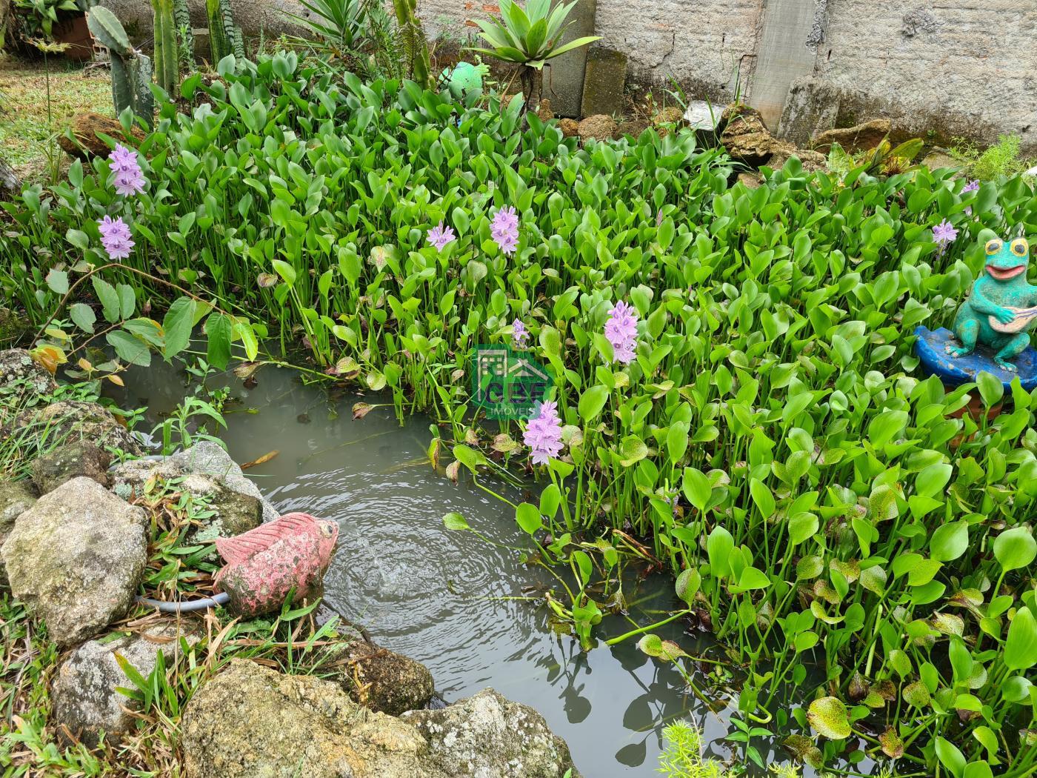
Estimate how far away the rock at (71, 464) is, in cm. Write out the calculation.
Endpoints: (31, 469), (111, 458)
Physical span: about 23.6 cm
Apparent span = sqrt((111 - 31)^2 + (469 - 458)^2) = 81 px
Focal length: about 750 px
Depth = focal length * physical span / apparent span = 750 * 23.6 / 81 = 218.5 cm
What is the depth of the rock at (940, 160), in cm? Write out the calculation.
Endpoints: (922, 164), (959, 160)
Physical span: about 24.4 cm
Apparent span = sqrt((959 - 922)^2 + (164 - 160)^2) = 37 px
Depth = focal length * physical span / apparent span = 750 * 24.4 / 37 = 494.6 cm
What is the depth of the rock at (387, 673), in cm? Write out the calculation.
Endpoints: (328, 664), (430, 702)
Physical span: about 27.0 cm
Apparent span = sqrt((430 - 328)^2 + (702 - 664)^2) = 109 px
Depth = focal length * physical span / apparent span = 750 * 27.0 / 109 = 185.8 cm
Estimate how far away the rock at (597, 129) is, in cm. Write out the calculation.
Endpoints: (577, 129), (617, 126)
Physical span: about 27.3 cm
Apparent span = sqrt((617 - 577)^2 + (129 - 126)^2) = 40 px
Depth = focal length * physical span / apparent span = 750 * 27.3 / 40 = 511.9 cm
